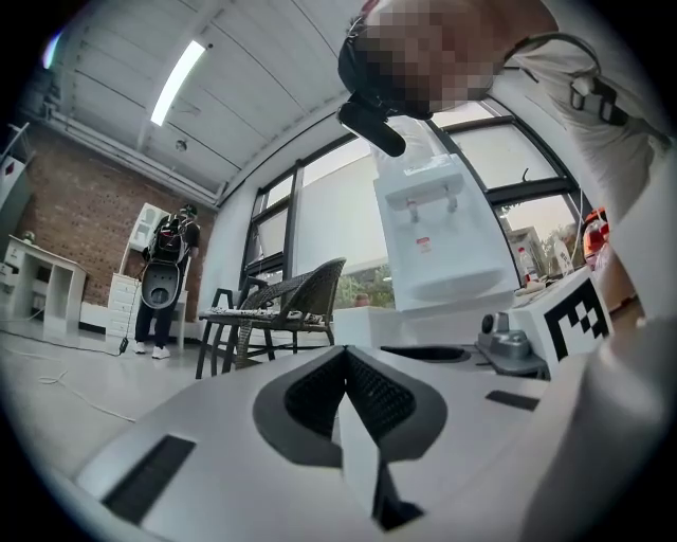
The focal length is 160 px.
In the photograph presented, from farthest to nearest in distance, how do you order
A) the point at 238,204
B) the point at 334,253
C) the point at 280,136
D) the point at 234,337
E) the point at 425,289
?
1. the point at 238,204
2. the point at 280,136
3. the point at 334,253
4. the point at 234,337
5. the point at 425,289

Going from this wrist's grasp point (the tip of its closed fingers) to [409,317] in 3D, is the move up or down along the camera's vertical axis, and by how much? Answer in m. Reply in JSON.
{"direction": "down", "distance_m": 0.069}

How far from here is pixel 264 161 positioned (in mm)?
2054

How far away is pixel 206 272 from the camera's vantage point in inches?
85.24

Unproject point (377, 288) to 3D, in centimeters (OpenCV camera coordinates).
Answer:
(26.7, 13.9, 114.2)

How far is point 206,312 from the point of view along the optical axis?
389 mm

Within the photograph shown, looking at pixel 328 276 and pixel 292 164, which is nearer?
pixel 328 276

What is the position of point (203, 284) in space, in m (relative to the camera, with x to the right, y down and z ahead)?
(-2.218, 0.240, 2.127)

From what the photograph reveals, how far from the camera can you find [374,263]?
3.898ft

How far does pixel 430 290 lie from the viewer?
1.088ft

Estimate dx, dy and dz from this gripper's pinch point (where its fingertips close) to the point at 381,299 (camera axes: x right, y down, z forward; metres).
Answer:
(0.284, 0.158, 1.002)

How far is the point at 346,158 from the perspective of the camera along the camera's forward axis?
1679 millimetres

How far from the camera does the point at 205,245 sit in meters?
2.42

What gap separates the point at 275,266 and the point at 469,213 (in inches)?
67.99

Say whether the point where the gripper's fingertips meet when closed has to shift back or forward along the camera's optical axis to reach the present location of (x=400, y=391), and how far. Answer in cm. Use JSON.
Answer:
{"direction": "back", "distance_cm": 5.2}

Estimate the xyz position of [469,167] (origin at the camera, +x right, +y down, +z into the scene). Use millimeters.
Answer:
(941, -745, 863)

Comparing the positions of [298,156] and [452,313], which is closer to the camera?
[452,313]

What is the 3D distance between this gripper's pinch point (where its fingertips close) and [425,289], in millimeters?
292

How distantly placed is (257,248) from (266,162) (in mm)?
1322

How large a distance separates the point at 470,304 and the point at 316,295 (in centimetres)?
39.7

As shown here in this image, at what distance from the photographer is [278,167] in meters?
2.13

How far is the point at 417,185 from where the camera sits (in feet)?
1.38

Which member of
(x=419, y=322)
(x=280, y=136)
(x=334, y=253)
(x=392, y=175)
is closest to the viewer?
(x=419, y=322)

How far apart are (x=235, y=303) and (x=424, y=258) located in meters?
1.21

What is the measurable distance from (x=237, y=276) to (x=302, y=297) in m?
1.96

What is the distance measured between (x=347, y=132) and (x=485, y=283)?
2296 millimetres

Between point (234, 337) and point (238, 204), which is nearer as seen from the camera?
point (234, 337)
